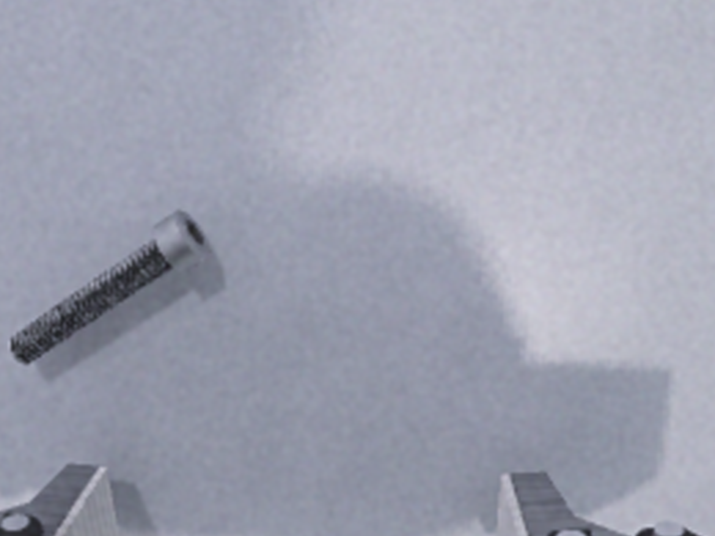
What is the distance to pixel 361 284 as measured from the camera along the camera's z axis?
125mm

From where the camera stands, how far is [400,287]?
12.4 cm

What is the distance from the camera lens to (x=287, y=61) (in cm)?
11.6

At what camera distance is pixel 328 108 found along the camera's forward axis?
11.8 cm

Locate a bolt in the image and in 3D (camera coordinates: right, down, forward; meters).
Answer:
(114, 287), at (-0.040, 0.003, 0.119)

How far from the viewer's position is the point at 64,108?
4.70 inches

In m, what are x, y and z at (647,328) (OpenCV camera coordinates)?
(0.051, 0.011, 0.125)

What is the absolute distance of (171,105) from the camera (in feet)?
0.390

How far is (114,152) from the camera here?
121 mm

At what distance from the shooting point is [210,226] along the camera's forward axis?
0.123m
